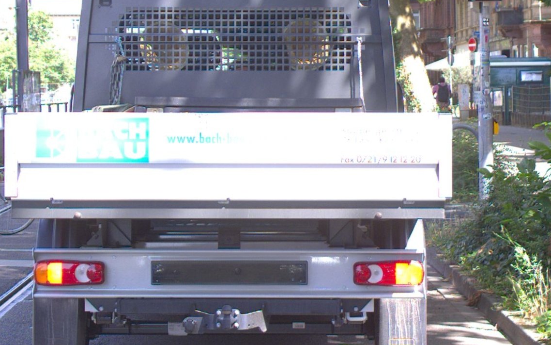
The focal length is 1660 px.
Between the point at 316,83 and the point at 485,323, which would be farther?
the point at 485,323

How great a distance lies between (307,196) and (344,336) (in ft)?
4.73

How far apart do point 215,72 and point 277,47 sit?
401 mm

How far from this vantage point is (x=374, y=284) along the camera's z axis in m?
8.15

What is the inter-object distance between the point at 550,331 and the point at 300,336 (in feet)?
5.77

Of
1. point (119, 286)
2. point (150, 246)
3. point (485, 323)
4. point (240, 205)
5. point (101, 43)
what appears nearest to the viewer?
point (240, 205)

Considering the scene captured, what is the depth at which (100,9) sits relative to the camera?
32.8 feet

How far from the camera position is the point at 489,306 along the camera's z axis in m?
11.4

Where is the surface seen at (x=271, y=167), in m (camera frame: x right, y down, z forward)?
(-0.02, -0.02, 7.68)

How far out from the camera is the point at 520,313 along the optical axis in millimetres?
10627

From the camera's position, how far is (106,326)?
828cm

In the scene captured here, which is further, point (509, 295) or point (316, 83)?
point (509, 295)

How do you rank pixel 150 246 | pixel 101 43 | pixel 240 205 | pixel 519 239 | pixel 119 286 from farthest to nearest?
pixel 519 239 > pixel 101 43 > pixel 150 246 > pixel 119 286 > pixel 240 205

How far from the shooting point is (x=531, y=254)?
1021cm

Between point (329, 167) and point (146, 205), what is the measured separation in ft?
2.83

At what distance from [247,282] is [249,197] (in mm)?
669

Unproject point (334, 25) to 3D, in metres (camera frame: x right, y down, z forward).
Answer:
(0.36, -0.89, 10.08)

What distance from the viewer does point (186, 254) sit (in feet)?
29.3

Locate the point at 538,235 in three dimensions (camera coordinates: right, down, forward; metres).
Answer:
(1.96, 0.47, 12.43)

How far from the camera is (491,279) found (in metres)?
12.1

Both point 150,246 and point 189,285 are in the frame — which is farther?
point 150,246

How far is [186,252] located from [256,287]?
2.70ft

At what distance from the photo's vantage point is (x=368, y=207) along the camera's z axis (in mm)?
7672
